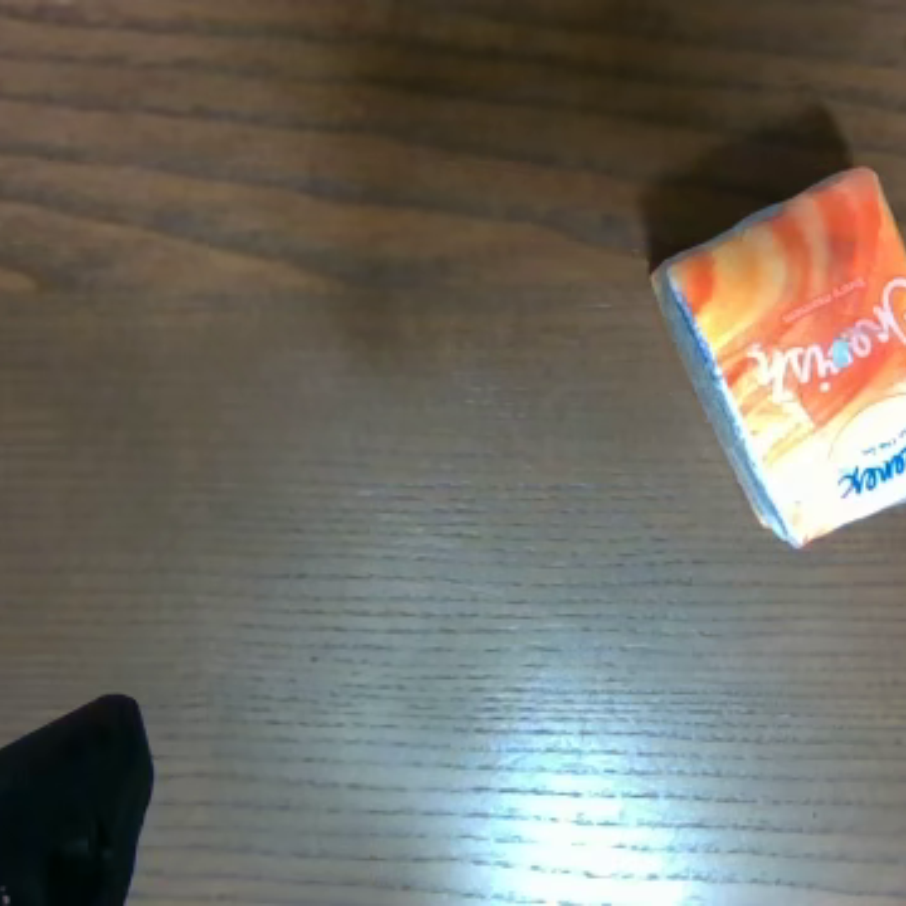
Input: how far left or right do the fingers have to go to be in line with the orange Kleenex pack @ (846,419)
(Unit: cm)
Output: 7 centimetres right
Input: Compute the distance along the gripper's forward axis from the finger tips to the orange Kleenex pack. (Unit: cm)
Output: around 10 centimetres
